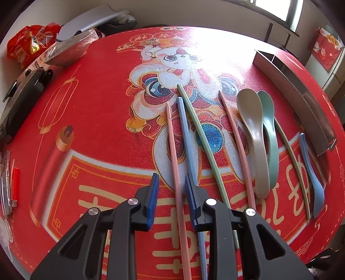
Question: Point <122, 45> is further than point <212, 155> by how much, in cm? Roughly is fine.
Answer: 15 centimeters

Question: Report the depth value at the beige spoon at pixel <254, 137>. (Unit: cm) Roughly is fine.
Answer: 13 centimeters

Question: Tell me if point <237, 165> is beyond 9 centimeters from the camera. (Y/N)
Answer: Y

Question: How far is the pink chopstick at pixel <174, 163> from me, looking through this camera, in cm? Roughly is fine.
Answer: 14 centimeters

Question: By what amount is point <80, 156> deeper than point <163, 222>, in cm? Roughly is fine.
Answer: 3 centimeters

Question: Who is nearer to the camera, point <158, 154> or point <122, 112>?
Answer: Point <158, 154>

